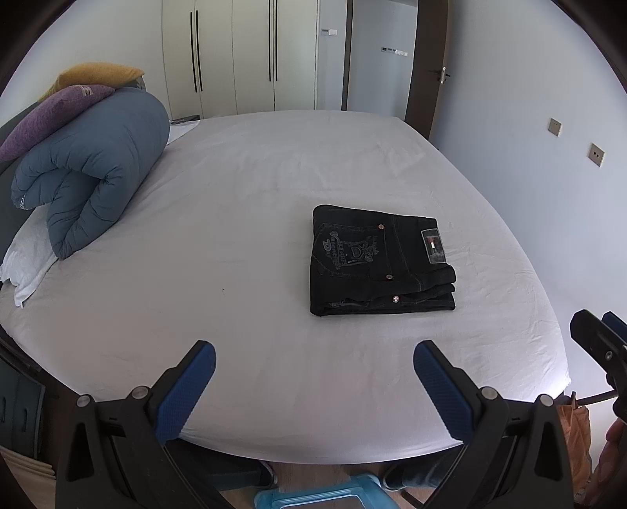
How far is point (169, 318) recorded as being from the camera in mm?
364

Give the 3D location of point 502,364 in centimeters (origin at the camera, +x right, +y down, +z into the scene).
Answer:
(31.1, 15.6, 28.0)

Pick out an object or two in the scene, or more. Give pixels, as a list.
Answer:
- purple cushion (51,118)
- rolled blue duvet (90,168)
- white bed sheet (255,219)
- blue plastic stool (314,493)
- yellow cushion (98,76)

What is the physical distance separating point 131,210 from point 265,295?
582 millimetres

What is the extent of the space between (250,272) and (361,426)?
0.32 m

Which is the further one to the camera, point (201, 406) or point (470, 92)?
point (470, 92)

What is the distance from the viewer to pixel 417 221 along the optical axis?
17.66 inches

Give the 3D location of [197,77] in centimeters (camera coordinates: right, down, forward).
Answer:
(-139.8, -235.9, 200.6)

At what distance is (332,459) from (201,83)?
342.4 cm

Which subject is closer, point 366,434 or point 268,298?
point 366,434

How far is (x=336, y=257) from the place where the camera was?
1.275ft

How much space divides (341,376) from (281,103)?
3.21 meters

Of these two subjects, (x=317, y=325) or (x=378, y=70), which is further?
(x=378, y=70)

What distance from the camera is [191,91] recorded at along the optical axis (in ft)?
6.95

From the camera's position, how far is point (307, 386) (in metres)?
0.29

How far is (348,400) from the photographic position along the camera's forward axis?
0.28 meters

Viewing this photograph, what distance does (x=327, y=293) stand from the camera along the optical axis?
1.125ft

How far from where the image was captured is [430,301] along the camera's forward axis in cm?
34.5
